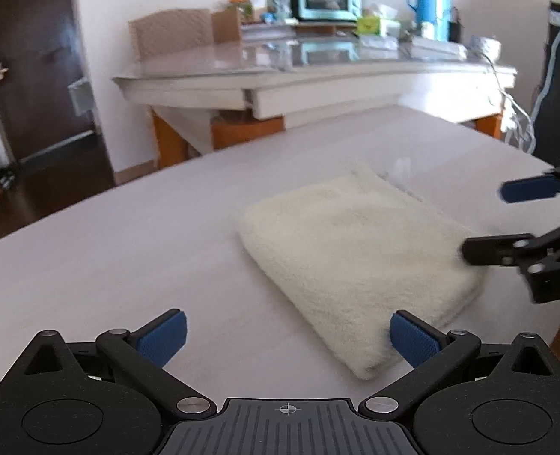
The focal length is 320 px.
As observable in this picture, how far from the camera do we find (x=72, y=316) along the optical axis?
0.184 metres

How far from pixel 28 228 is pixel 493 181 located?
52.9 cm

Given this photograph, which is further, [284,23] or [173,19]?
[284,23]

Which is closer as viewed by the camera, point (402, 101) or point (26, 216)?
point (402, 101)

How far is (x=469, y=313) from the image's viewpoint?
0.167 meters

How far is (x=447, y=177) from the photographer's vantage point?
0.998ft

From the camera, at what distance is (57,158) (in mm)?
2390

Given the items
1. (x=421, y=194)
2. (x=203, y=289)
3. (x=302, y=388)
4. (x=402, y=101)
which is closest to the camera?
(x=302, y=388)

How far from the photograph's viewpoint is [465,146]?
1.225 ft

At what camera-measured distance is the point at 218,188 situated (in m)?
0.313

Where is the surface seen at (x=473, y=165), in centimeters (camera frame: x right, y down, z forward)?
(22.8, -7.5, 32.6)

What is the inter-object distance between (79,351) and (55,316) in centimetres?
14.8

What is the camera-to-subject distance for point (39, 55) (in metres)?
2.044

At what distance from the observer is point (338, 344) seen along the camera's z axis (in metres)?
0.156

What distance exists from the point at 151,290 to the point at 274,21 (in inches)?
73.18

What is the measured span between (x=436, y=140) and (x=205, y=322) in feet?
1.227

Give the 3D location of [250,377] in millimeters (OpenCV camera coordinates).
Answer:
(-15, 76, 149)

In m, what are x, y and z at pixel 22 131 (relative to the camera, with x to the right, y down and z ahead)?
(-2.532, -0.965, 2.286)

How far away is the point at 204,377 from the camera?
5.90 inches

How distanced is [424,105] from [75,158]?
266.4 cm

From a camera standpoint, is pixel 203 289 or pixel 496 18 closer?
pixel 203 289

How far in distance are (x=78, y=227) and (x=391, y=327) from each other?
0.966ft

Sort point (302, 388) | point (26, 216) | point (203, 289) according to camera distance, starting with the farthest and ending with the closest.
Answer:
point (26, 216) → point (203, 289) → point (302, 388)
